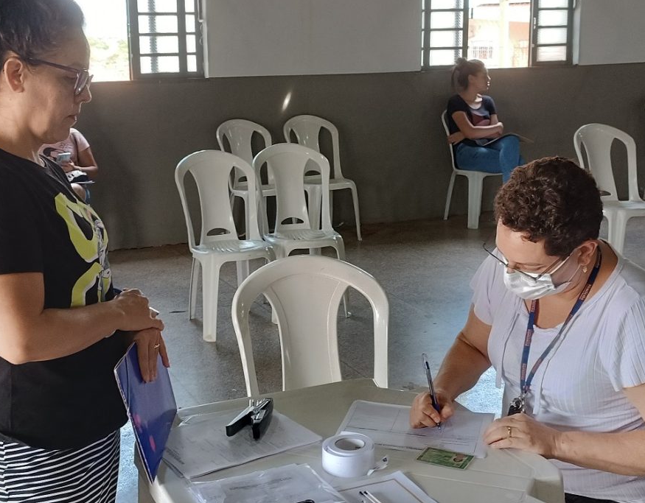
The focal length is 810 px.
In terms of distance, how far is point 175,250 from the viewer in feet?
19.9

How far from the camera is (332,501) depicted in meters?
1.36

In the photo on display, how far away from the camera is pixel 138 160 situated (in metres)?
6.00

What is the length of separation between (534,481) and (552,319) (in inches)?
16.1

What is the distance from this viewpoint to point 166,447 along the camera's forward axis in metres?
1.58

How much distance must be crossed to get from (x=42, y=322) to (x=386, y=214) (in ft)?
18.9

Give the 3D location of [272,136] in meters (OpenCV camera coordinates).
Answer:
(-0.40, -0.91, 6.42)

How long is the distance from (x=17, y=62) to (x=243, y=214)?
5014mm

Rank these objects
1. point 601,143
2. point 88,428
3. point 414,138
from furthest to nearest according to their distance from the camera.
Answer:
point 414,138 > point 601,143 > point 88,428

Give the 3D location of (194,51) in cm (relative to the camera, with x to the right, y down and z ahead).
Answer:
(-96, -151, 612)

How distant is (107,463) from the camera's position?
5.10ft

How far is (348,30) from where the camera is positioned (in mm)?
6448

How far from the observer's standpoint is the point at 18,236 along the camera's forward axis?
1296 mm

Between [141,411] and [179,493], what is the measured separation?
161mm

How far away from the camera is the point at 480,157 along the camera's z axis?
658 centimetres

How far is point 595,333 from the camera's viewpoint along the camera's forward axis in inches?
64.9

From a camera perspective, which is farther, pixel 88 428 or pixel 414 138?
pixel 414 138

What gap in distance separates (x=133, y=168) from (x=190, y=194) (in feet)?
1.59

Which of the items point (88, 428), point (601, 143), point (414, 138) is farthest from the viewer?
point (414, 138)

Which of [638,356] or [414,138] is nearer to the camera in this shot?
[638,356]

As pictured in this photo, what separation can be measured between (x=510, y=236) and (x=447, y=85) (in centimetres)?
546

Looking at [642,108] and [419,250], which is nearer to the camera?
[419,250]

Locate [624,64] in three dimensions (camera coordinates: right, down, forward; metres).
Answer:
(2.81, -1.74, 7.53)
